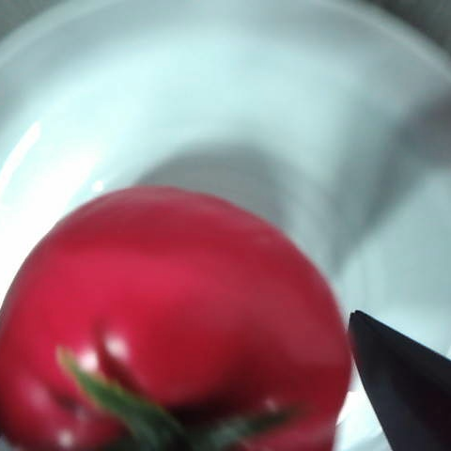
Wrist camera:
For a robot that picked up the tomato located at (178, 296), which way would it carry it to reach the plate located at (313, 113), left or right in the frame?
right
In camera depth, does carrying the tomato located at (178, 296) to the plate located at (313, 113) take it farther from the lens or closer to the lens?
farther
Which vertical direction in the image is the tomato located at (178, 296) from the plate located at (313, 113)? Answer up or down.
down
